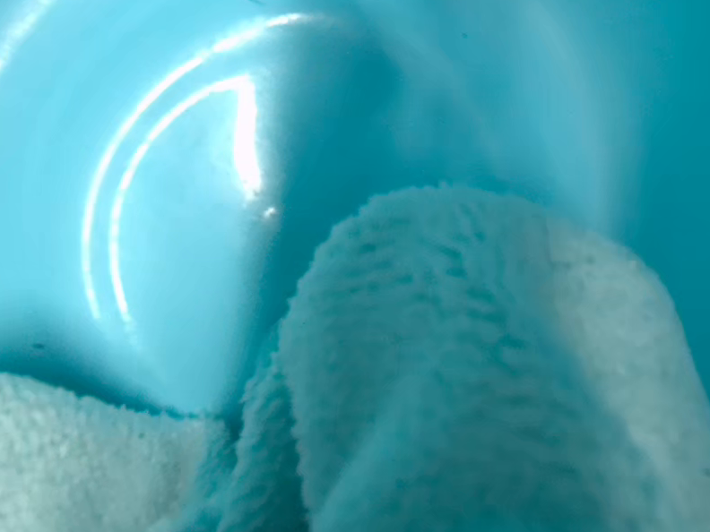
Length of the straight line joining point [359, 88] and point [270, 253]? (in meters) Round it.
=> In the real scene, point [359, 88] and point [270, 253] are separated by 0.04 m, point to point.
what's the real distance point [73, 30] to point [134, 491]
(in meters) Round it.
=> Between point [73, 30] and point [134, 491], the distance is 0.08 m.
How far is point [110, 167] from point [63, 133]? (in meters) Round it.
=> Straight-line distance, point [110, 167] to point [63, 133]: 0.01 m.
Compute the depth of point [110, 167] in camera coordinates. (in meters) Round it.
=> From the lens, point [110, 167] is about 0.13 m away.
Tell me if point [359, 88] is beyond 0.065 m from the camera. (Y/N)
=> Y
